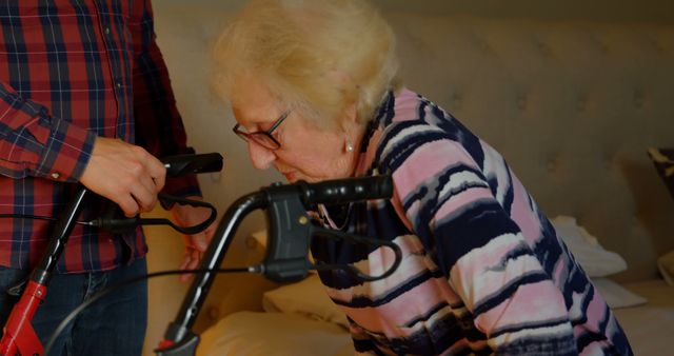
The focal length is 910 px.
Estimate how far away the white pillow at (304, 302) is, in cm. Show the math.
Edges: (261, 301), (347, 321)
Physical size ≈ 21.2 cm
Size in the image = √((347 - 261)² + (321 - 301)²) = 88 px
Depth = focal length · physical size / size in the image = 910 · 21.2 / 88 = 219.2 cm
